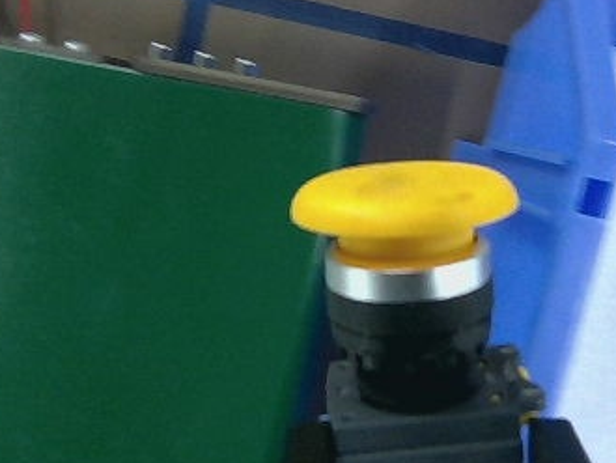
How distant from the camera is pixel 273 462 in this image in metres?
0.307

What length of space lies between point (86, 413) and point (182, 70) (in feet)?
0.387

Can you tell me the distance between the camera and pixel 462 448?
0.151 m

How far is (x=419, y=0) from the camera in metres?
0.355

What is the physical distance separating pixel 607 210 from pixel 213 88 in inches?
5.19

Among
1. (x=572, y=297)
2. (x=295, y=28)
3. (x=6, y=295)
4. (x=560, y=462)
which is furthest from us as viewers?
(x=295, y=28)

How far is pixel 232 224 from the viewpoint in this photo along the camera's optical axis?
0.297 m

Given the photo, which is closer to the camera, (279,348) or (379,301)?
(379,301)

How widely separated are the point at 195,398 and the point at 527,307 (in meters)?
0.116

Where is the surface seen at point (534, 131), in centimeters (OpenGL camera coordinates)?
(7.9, 3.5, -29.7)

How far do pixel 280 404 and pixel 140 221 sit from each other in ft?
0.259

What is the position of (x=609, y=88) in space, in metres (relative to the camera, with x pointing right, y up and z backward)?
(0.091, 0.043, -0.255)

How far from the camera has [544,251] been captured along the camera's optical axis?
0.260m

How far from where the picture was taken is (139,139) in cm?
28.9

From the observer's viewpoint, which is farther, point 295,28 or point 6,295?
point 295,28

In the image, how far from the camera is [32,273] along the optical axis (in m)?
0.292

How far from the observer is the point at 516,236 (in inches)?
11.34

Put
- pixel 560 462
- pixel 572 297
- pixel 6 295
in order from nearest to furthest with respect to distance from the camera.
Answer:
1. pixel 560 462
2. pixel 572 297
3. pixel 6 295

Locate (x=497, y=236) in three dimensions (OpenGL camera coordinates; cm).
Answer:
(6.8, -0.2, -30.9)

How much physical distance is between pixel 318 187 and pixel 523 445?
58mm

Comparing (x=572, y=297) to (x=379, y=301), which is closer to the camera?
(x=379, y=301)

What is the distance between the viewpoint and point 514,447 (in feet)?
0.494
